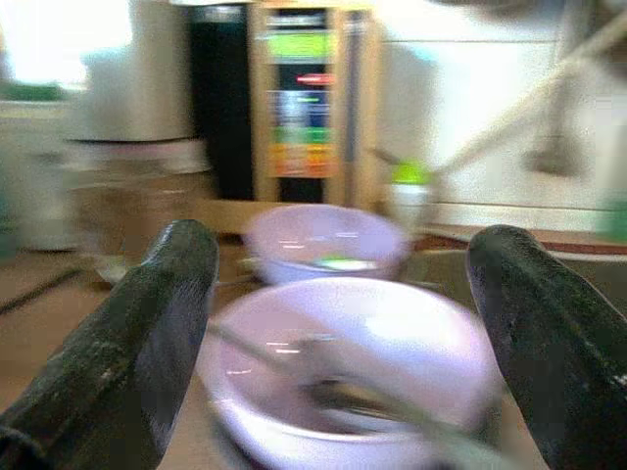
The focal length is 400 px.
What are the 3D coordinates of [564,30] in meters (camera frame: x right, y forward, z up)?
(0.340, 0.532, 0.277)

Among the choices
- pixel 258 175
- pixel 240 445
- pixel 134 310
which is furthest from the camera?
pixel 258 175

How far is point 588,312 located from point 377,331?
0.667ft

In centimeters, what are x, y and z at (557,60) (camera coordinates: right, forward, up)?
(33.9, 54.5, 24.3)

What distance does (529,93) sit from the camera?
573mm

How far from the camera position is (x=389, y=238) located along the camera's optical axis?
1.290ft

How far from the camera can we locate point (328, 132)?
0.463 metres

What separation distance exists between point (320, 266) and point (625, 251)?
500 mm

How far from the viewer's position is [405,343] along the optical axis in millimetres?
248

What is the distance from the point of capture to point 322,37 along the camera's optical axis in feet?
1.421

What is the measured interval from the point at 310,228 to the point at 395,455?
0.283 m

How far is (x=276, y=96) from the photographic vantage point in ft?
1.497

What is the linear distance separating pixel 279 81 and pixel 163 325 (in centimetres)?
42.9

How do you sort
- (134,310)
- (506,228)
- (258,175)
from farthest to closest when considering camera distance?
(258,175) → (506,228) → (134,310)

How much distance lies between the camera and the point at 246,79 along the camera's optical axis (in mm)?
455

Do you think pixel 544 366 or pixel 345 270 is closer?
pixel 544 366

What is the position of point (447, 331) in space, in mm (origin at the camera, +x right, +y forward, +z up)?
(78, 233, -58)

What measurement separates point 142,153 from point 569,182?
604 millimetres

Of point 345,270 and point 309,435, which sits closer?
point 309,435

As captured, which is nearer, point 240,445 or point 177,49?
point 240,445

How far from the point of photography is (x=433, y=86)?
0.587 m

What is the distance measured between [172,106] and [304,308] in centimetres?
25.4

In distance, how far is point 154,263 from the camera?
7.8cm
